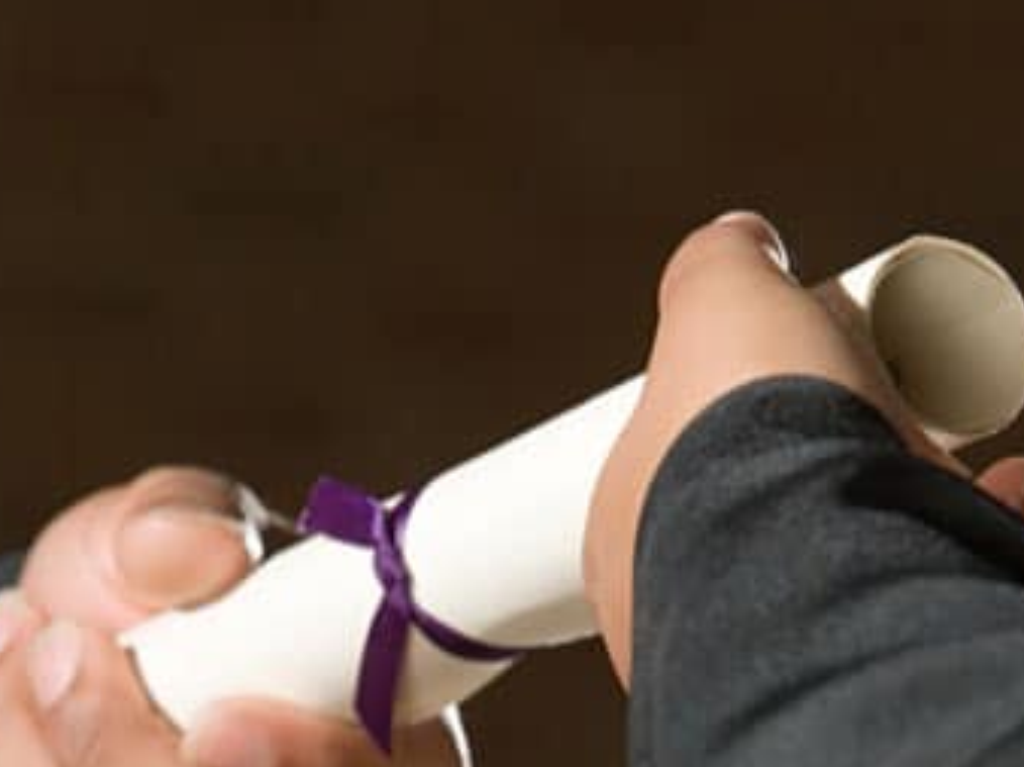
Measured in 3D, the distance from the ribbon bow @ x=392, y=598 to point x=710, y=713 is 1 foot.
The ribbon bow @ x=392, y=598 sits 5 feet from the camera.
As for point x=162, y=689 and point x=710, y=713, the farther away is point x=162, y=689.
